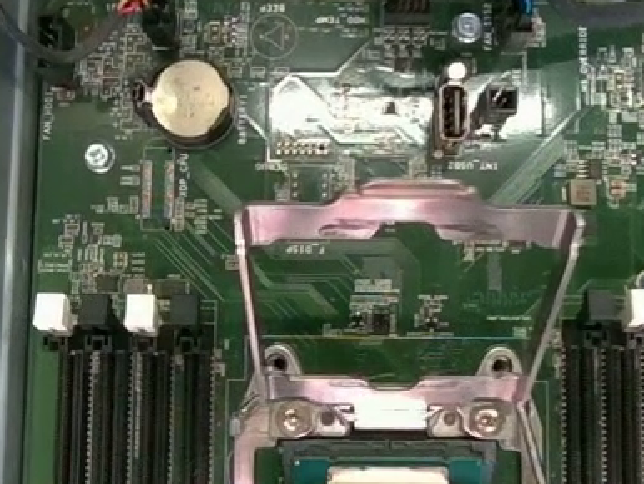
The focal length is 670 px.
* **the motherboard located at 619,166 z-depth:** 0.168 m.
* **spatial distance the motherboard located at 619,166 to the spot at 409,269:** 0.061 m.
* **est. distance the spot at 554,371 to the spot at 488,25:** 0.091 m.
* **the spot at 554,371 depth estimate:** 0.160 m.
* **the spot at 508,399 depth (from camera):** 0.158 m.
